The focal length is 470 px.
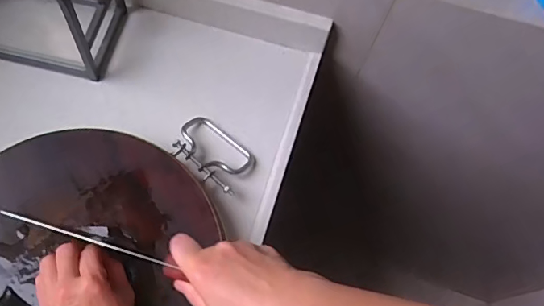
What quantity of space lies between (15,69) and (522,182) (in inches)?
31.03

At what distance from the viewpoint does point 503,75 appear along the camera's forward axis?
60.4 cm

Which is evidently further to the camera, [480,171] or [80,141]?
[480,171]

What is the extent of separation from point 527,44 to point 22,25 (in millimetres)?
608

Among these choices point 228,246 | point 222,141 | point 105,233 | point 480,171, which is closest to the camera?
point 228,246

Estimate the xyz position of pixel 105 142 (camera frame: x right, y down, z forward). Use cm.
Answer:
(-18.1, -1.2, 48.7)

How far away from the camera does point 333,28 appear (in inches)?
23.96

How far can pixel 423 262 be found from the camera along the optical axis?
1.111 meters

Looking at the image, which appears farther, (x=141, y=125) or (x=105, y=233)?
(x=141, y=125)

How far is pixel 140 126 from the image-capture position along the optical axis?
0.560 meters

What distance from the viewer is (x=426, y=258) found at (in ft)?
3.600

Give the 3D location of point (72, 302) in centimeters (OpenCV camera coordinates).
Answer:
(-16.5, 12.4, 36.0)

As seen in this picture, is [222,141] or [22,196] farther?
[222,141]

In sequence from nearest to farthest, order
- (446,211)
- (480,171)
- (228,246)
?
1. (228,246)
2. (480,171)
3. (446,211)

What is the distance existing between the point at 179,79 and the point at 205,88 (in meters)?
0.037

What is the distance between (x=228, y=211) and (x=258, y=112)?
0.138m

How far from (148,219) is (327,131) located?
0.389 metres

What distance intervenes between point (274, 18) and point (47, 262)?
39.5cm

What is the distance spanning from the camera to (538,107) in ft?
2.056

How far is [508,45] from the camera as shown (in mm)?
555

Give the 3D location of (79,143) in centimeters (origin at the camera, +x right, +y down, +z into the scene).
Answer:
(-20.9, -1.0, 48.2)

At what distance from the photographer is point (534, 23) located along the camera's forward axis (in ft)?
1.688

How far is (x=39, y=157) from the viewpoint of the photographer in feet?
1.536
